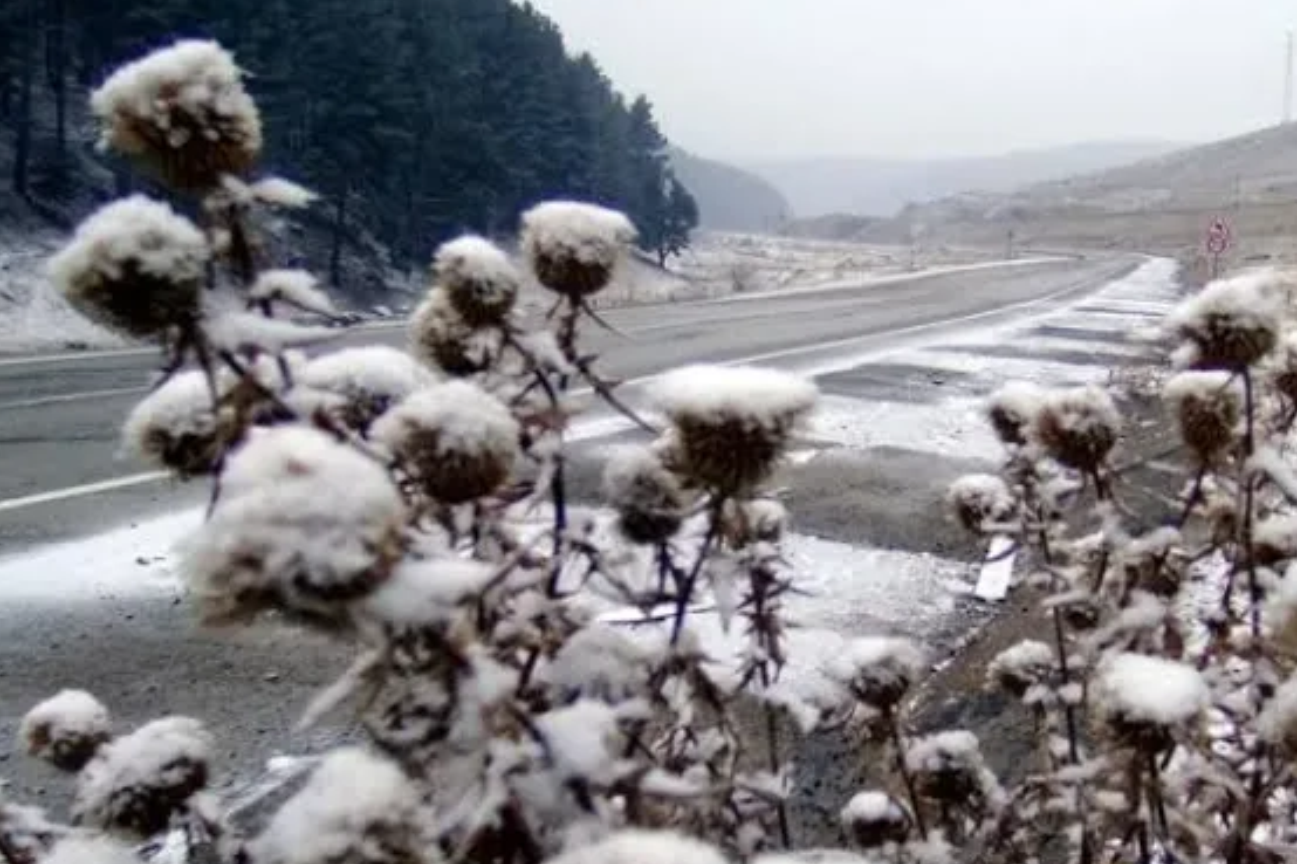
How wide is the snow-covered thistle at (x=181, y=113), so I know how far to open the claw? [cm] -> 4.5 cm wide.
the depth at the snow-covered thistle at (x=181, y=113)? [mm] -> Estimated at 341 mm.
